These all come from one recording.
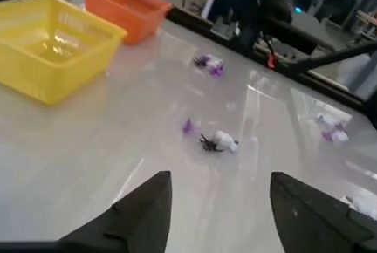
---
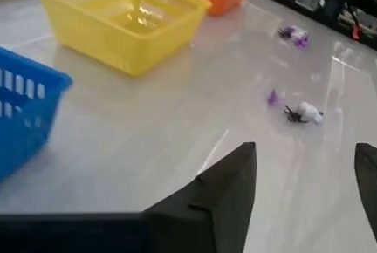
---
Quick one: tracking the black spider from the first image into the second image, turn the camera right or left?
right
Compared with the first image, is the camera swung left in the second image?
yes
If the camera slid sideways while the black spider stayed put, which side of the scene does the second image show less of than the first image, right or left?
right
